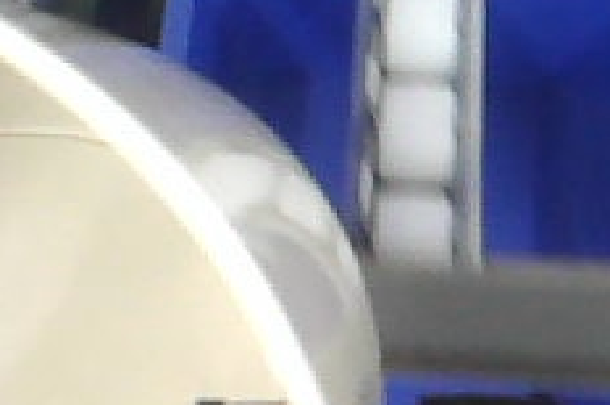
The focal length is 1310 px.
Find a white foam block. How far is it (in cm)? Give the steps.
Pixel: (416, 109)
Edges: (377, 131), (456, 131)
Span in pixels = 456 - 377 = 79 px
True span ~ 2.4 cm
Depth = focal length * true span / span in pixels = 1310 * 2.4 / 79 = 39.8 cm
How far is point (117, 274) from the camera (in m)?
0.165
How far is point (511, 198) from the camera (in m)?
0.892
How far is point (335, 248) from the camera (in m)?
0.126
